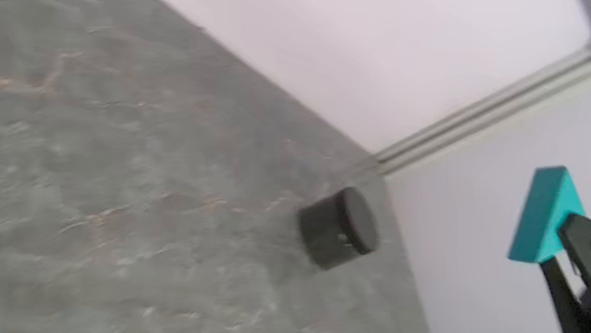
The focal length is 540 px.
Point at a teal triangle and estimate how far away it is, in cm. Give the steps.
Location: (554, 200)
Edge pixels: (535, 263), (566, 169)
Size in the image = √((566 - 535)² + (263 - 169)²) = 99 px
Physical size ≈ 5.3 cm
Depth = focal length × physical size / size in the image = 540 × 5.3 / 99 = 28.9 cm
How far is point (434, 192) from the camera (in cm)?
86.8
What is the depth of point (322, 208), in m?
0.575
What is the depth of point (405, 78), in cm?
77.1
